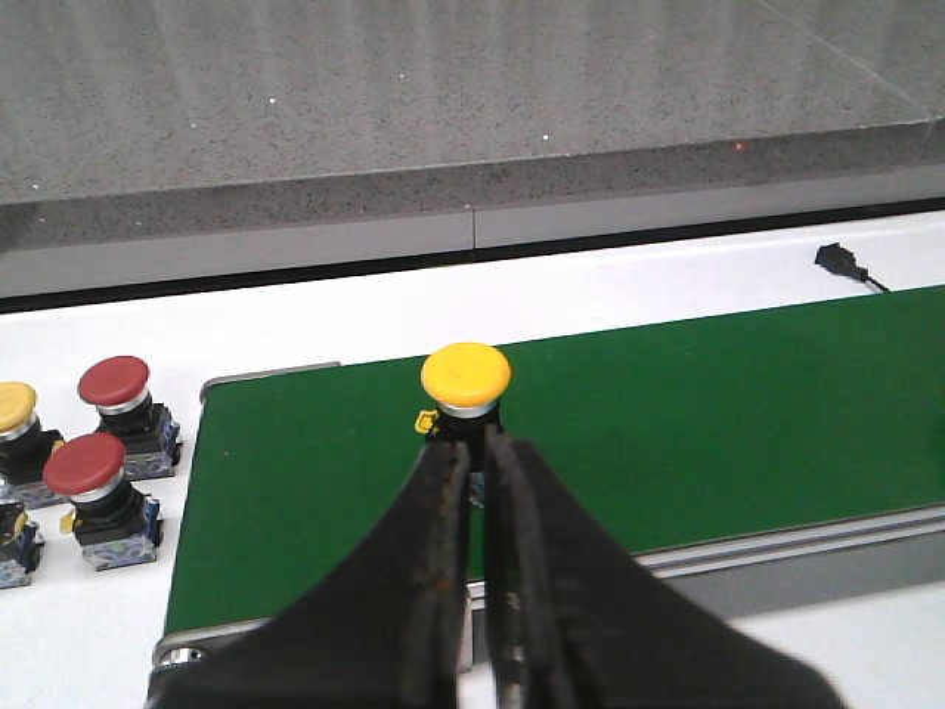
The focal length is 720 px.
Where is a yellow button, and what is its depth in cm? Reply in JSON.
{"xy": [464, 375], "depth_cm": 32.6}
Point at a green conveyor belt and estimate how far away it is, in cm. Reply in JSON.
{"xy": [703, 429], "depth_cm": 37.4}
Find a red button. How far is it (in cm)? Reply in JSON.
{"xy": [90, 458], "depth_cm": 36.6}
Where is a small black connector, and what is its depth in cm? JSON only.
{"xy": [834, 257], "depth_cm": 58.4}
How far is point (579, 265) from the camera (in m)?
0.608
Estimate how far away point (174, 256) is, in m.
0.582
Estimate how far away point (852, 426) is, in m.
0.371
